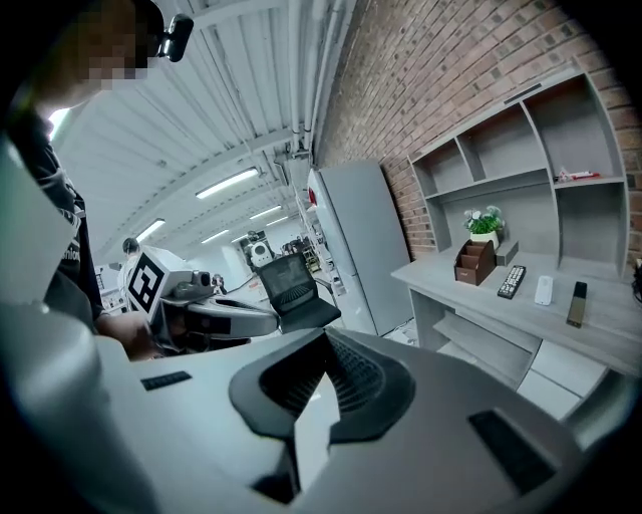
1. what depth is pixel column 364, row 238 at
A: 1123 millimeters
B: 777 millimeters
A
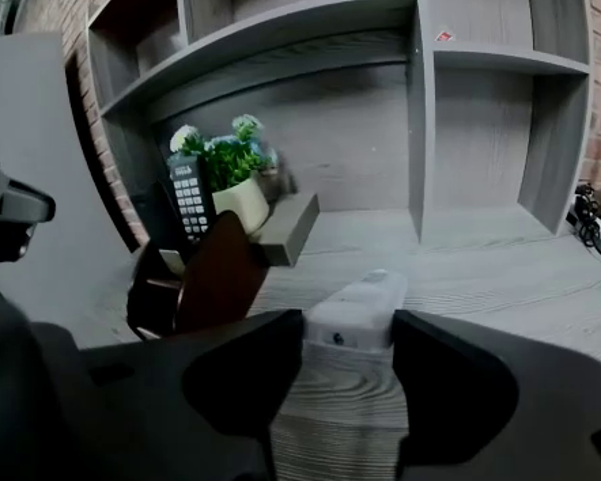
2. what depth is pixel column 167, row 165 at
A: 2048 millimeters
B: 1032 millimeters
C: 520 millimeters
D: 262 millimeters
C
